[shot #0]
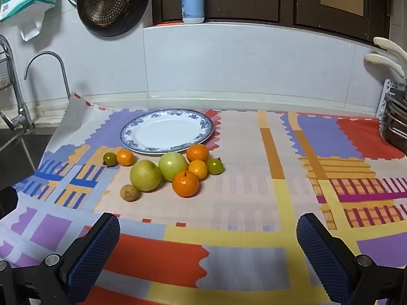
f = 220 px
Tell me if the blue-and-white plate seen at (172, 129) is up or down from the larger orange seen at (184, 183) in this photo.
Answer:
Up.
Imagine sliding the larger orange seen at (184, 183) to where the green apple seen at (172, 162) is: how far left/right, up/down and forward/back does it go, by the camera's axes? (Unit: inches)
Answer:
0.8 in left, then 1.1 in up, then 1.1 in forward.
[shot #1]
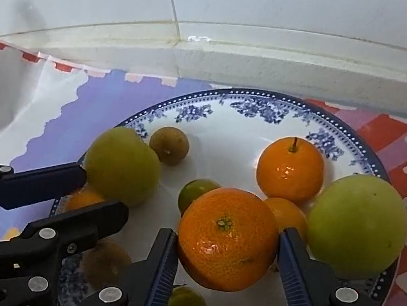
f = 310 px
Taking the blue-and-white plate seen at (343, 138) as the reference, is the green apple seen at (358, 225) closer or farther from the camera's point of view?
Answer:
Closer.
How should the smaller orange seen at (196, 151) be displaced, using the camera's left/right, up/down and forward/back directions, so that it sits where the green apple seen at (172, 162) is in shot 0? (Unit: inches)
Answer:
1.4 in left, then 0.7 in down, then 1.3 in back.
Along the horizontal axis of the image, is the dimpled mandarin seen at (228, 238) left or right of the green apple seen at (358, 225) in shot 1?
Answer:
Left.
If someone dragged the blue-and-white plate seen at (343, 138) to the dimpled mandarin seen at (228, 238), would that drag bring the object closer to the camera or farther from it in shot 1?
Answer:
Closer.
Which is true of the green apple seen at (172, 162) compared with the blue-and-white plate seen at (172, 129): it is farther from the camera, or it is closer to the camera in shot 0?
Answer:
Closer.
